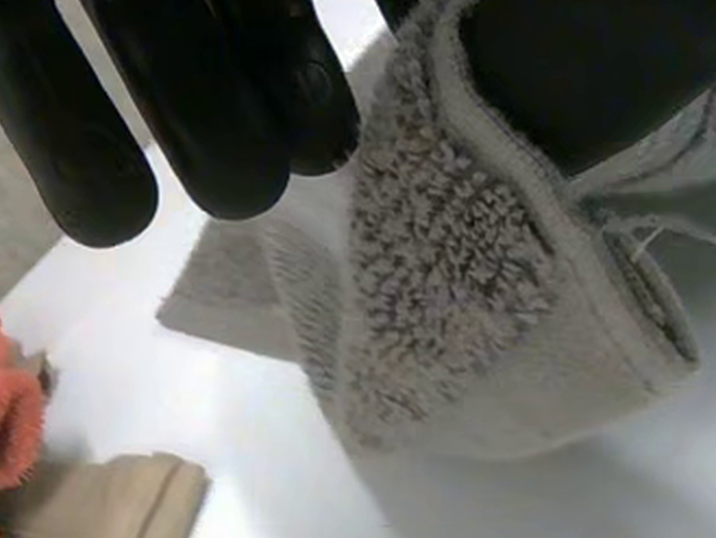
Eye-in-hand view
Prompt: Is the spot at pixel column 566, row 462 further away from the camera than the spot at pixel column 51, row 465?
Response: nope

